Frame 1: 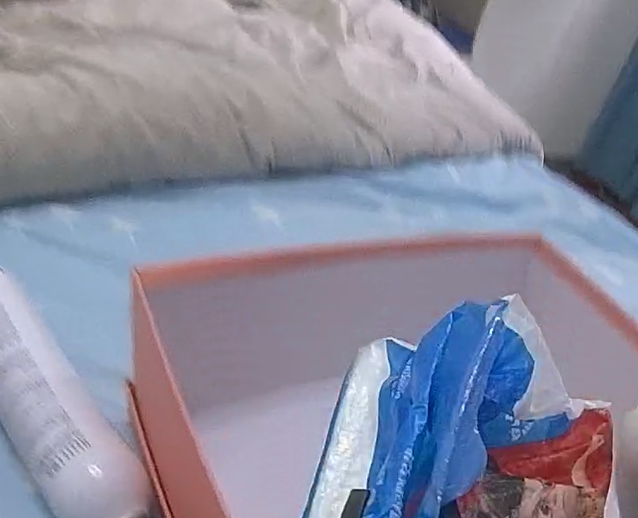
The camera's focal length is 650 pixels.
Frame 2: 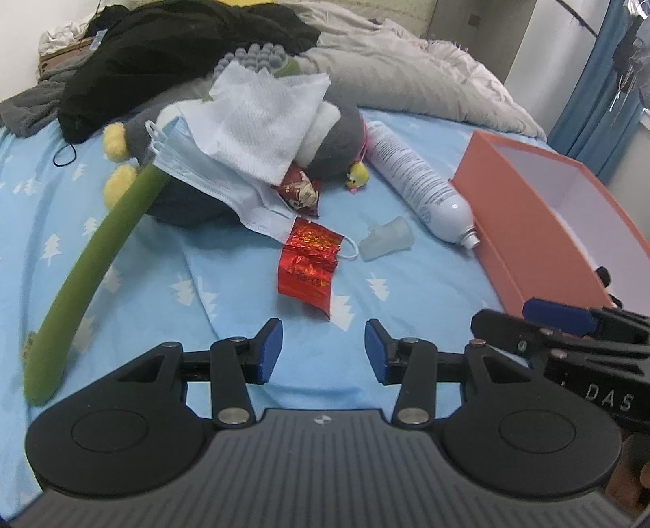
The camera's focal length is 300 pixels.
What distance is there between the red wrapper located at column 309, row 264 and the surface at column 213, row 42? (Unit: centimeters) 42.2
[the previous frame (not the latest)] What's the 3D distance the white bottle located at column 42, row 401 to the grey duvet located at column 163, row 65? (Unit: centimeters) 39.9
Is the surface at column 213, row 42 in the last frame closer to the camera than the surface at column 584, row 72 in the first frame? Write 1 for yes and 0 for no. 1
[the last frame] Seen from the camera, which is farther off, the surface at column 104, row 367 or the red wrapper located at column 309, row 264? red wrapper located at column 309, row 264
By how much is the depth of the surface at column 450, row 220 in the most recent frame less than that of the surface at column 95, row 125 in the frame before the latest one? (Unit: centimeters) 22.7
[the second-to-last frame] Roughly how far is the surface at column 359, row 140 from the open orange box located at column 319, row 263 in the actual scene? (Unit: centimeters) 35.2
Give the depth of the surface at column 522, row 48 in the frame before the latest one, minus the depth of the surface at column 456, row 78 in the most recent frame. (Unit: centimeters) 112.1
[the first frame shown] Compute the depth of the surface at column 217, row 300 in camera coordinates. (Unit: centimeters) 37.6
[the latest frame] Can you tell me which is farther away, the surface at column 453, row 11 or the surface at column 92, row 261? surface at column 453, row 11
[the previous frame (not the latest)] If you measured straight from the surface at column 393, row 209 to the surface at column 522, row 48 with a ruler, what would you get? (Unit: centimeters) 147.6
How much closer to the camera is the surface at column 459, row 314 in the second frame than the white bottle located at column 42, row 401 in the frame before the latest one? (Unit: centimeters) 4.9
